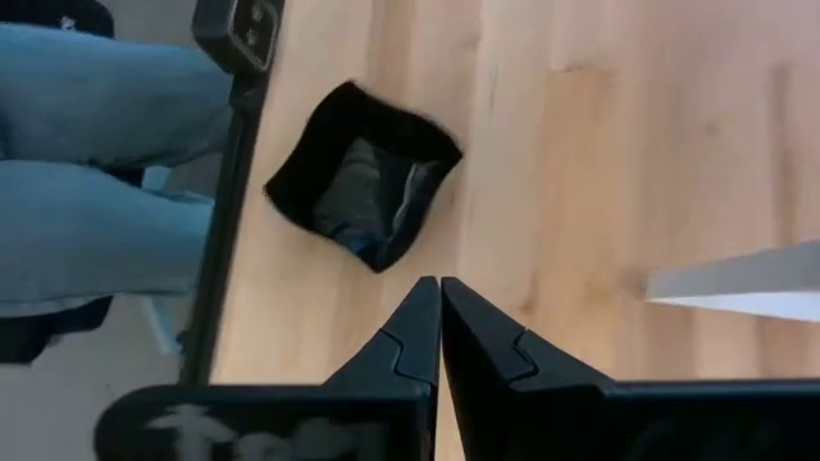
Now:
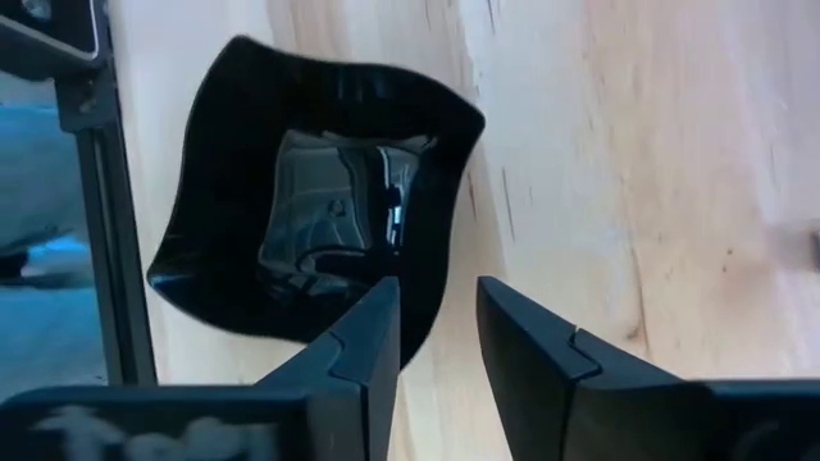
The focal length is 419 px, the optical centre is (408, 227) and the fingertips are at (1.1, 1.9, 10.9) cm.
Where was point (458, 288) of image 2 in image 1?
[426, 246]
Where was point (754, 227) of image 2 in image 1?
[611, 265]
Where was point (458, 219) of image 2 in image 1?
[435, 210]
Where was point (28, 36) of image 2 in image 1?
[239, 49]
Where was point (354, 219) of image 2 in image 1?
[377, 196]
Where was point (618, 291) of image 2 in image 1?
[523, 280]
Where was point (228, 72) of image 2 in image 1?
[336, 101]
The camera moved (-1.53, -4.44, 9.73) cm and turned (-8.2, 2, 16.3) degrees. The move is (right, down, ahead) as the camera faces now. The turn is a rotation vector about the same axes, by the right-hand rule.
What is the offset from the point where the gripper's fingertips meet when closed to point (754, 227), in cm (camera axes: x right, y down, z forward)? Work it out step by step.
Same point in image 1: (611, 265)
Lens distortion: small
Without the rotation = (611, 265) rotated by (8.2, -2, -16.3) degrees = (589, 150)
Parallax in x = 589 − 754 = -165 px
Pixels from centre = 589 − 408 = 181 px
Depth = (focal length × move right − pixels from centre × move ahead) ÷ parallax = (419 × (-1.53) − 181 × 9.73) ÷ (-165) = (-641.07 − 1761.13) ÷ (-165) = -2402.2 ÷ (-165) = 14.6 cm
Right of the camera ≈ 12.3 cm
Down from the camera ≈ 0.0 cm
From the fingertips = (right, down, depth) − fingertips = (12.3, 0.0, 14.6) − (1.1, 1.9, 10.9) = (11.2, -1.9, 3.7) cm
If I closed now, would that point be between the fingertips? no
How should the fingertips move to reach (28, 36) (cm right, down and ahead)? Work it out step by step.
Same point in image 1: (239, 49)
Lens distortion: small
Without the rotation = (239, 49) rotated by (8.2, -2, -16.3) degrees = (154, 34)
Parallax in x = 154 − 28 = 126 px
Pixels from centre = 154 − 408 = -254 px
Depth = (focal length × move right − pixels from centre × move ahead) ÷ parallax = (419 × (-1.53) − (-254) × 9.73) ÷ 126 = (-641.07 − (-2471.42)) ÷ 126 = 1830.35 ÷ 126 = 14.5 cm
Right of the camera ≈ -13.3 cm
Down from the camera ≈ -6.7 cm
From the fingertips = (right, down, depth) − fingertips = (-13.3, -6.7, 14.5) − (1.1, 1.9, 10.9) = (-14.4, -8.6, 3.6) cm
If I closed now, would that point be between the fingertips? no
